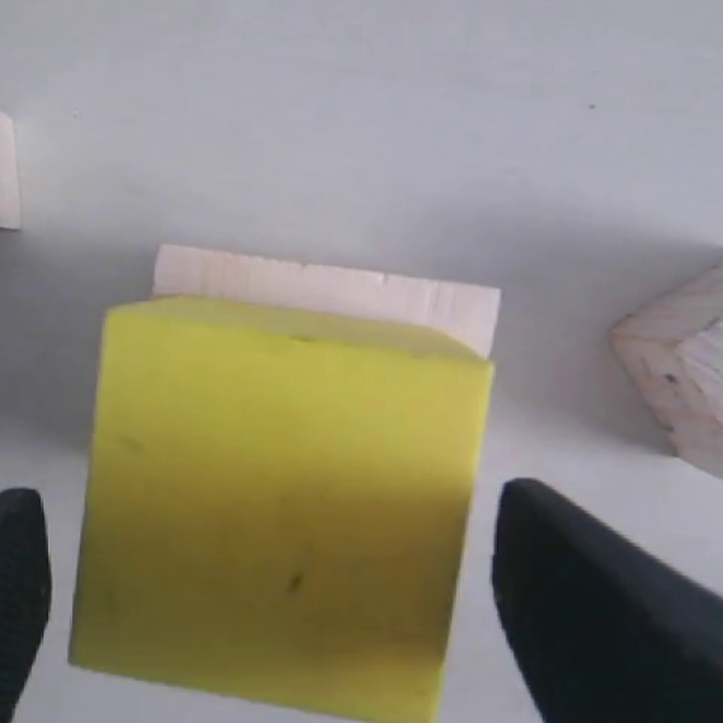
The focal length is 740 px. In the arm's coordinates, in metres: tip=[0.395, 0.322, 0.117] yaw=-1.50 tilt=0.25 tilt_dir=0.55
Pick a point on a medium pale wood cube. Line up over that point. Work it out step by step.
Medium pale wood cube: at (457, 309)
Where the gripper would land: (271, 542)
Gap right in the image ~ 0.036 m
Gap up in the image ~ 0.034 m
Image right, in the arm's axes = (cos(yaw), sin(yaw)) = (cos(-1.50), sin(-1.50)) = (0.071, -0.997)
Image up, in the arm's axes = (-sin(yaw), cos(yaw)) = (0.997, 0.071)
Move = gap right * image right + gap up * image up = 0.036 * (0.071, -0.997) + 0.034 * (0.997, 0.071) = (0.036, -0.033) m
Goal = tip + move = (0.395, 0.322) + (0.036, -0.033) = (0.431, 0.289) m
Length of the move = sqrt(0.036**2 + (-0.033)**2) = 0.049 m
Lined up before moving (within 0.02 m)? 0.049 >= 0.02, so no
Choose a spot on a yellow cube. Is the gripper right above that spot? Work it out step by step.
Yellow cube: at (283, 452)
Where the gripper would land: (271, 542)
Gap right in the image ~ 0.002 m
Gap up in the image ~ 0.016 m
Image right, in the arm's axes = (cos(yaw), sin(yaw)) = (cos(-1.50), sin(-1.50)) = (0.071, -0.997)
Image up, in the arm's axes = (-sin(yaw), cos(yaw)) = (0.997, 0.071)
Move = gap right * image right + gap up * image up = 0.002 * (0.071, -0.997) + 0.016 * (0.997, 0.071) = (0.016, -0.001) m
Goal = tip + move = (0.395, 0.322) + (0.016, -0.001) = (0.411, 0.321) m
Length of the move = sqrt(0.016**2 + (-0.001)**2) = 0.016 m
Lined up (within 0.02 m)? 0.016 < 0.02, so yes
